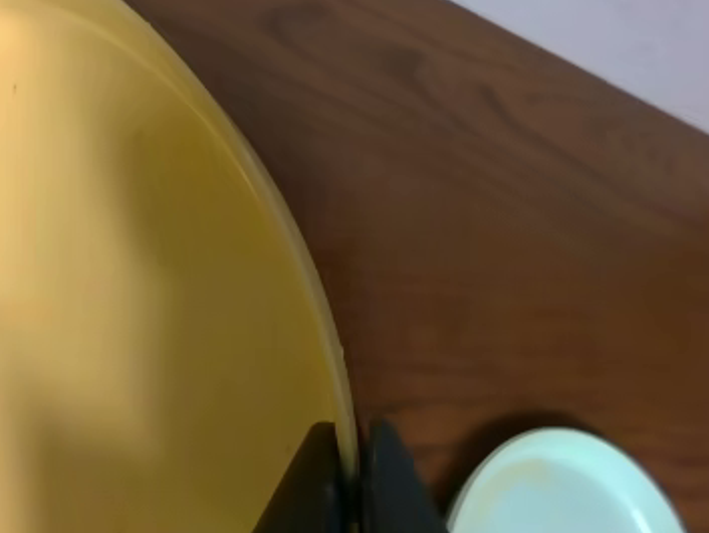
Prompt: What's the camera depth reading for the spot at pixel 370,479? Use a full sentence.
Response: The distance between the lens and the spot at pixel 370,479 is 7.6 cm.

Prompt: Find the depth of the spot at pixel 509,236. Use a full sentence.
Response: The distance from the camera to the spot at pixel 509,236 is 44.5 cm.

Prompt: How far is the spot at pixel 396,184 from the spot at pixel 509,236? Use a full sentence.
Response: In the real scene, the spot at pixel 396,184 and the spot at pixel 509,236 are separated by 9.2 cm, point to point.

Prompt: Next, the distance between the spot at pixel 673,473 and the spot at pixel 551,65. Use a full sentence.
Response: The distance from the spot at pixel 673,473 to the spot at pixel 551,65 is 32.4 cm.

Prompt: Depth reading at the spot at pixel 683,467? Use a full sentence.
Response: Seen from the camera, the spot at pixel 683,467 lies at a depth of 45.8 cm.

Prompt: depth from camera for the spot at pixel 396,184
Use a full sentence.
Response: Measured from the camera, the spot at pixel 396,184 is 40.9 cm away.

